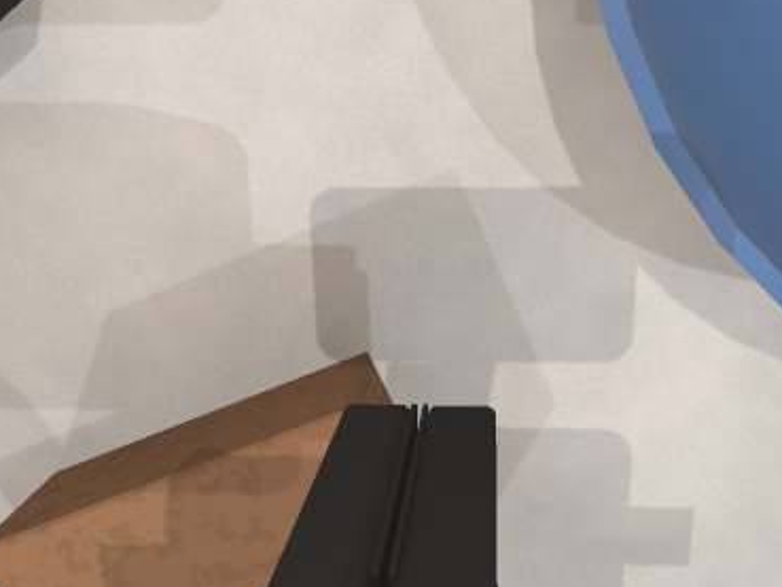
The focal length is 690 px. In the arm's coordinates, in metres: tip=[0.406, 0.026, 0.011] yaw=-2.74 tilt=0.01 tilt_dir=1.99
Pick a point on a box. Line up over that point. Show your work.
Box: at (172, 528)
Going straight down, the gripper lands at: (444, 336)
Offset right in the picture: about -0.050 m
Offset up in the picture: about -0.029 m
Picture right, in the arm's axes = (cos(yaw), sin(yaw)) = (cos(-2.74), sin(-2.74)) = (-0.920, -0.391)
Picture up, in the arm's axes = (-sin(yaw), cos(yaw)) = (0.391, -0.920)
Move = offset right * picture right + offset up * picture up = -0.050 * (-0.920, -0.391) + (-0.029) * (0.391, -0.920) = (0.035, 0.046) m
Target = tip + move = (0.406, 0.026) + (0.035, 0.046) = (0.441, 0.072) m
Length of the move = sqrt(0.035^2 + 0.046^2) = 0.058 m
Lined up before the move (within 0.02 m)? 0.058 >= 0.02, so no
